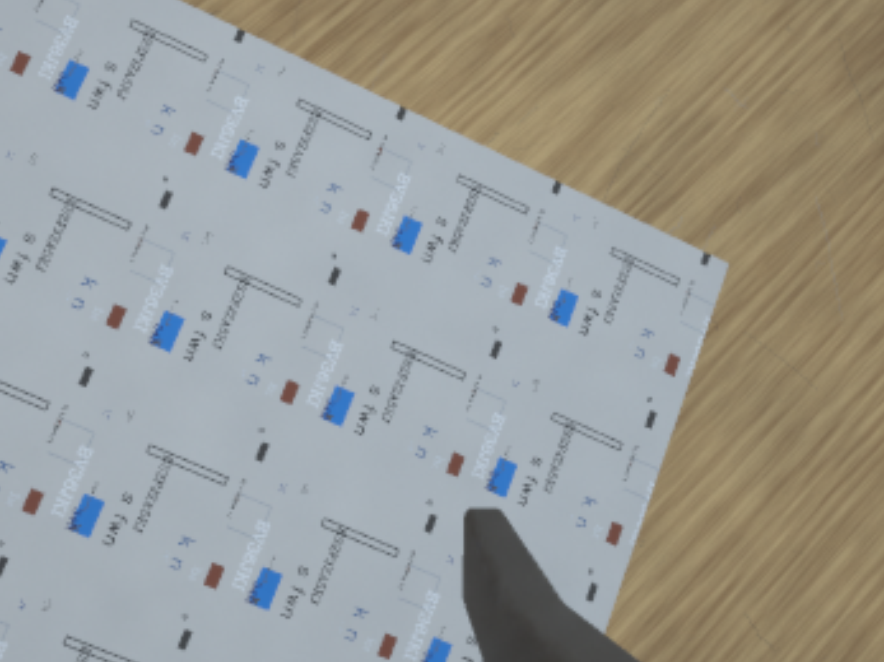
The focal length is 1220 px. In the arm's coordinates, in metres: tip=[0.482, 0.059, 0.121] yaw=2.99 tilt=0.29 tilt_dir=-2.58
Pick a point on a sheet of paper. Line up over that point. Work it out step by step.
Sheet of paper: at (87, 332)
Going straight down, the gripper lands at: (82, 426)
Gap right in the picture ≈ 0.000 m
Gap up in the picture ≈ 0.025 m
Picture right, in the arm's axes = (cos(yaw), sin(yaw)) = (cos(2.99), sin(2.99)) = (-0.989, 0.151)
Picture up, in the arm's axes = (-sin(yaw), cos(yaw)) = (-0.151, -0.989)
Move = gap right · picture right + gap up · picture up = 0.000 · (-0.989, 0.151) + 0.025 · (-0.151, -0.989) = (-0.004, -0.025) m
Goal = tip + move = (0.482, 0.059) + (-0.004, -0.025) = (0.478, 0.034) m
Length of the move = √((-0.004)² + (-0.025)²) = 0.025 m
Lined up before the move (within 0.02 m)? 0.025 ≥ 0.02, so no
